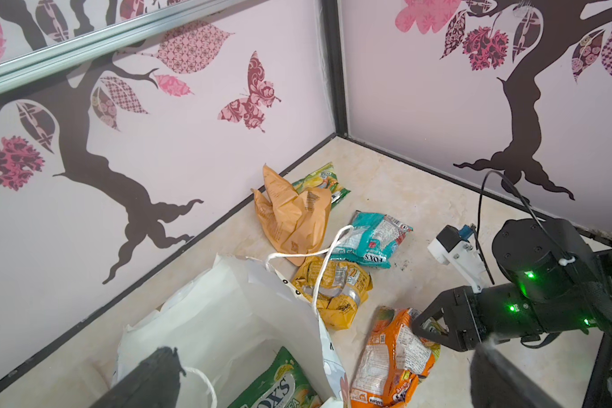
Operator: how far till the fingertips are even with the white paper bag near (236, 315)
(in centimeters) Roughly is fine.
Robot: Looks like 22 cm.
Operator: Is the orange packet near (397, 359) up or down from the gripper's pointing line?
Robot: It's down.
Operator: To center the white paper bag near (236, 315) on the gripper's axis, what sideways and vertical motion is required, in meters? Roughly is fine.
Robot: Shift 0.11 m left and 0.22 m down.
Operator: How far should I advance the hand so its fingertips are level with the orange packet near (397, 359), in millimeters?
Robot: About 216 mm, forward only.
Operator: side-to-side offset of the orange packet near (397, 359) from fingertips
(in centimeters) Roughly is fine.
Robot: Probably 11 cm right.
